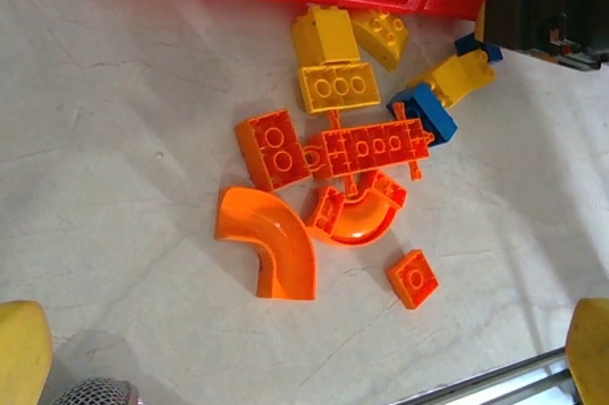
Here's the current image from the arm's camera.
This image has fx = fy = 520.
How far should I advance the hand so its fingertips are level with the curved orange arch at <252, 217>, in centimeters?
19.6 cm
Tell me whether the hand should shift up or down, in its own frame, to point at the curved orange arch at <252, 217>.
Down
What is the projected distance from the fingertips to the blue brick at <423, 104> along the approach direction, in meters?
0.297 m
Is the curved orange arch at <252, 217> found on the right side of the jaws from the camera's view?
Nope
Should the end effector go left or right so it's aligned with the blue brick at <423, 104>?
Right
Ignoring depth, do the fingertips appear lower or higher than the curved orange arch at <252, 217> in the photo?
Lower
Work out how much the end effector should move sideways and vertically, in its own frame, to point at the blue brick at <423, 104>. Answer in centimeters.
Right: 9.2 cm, down: 8.3 cm
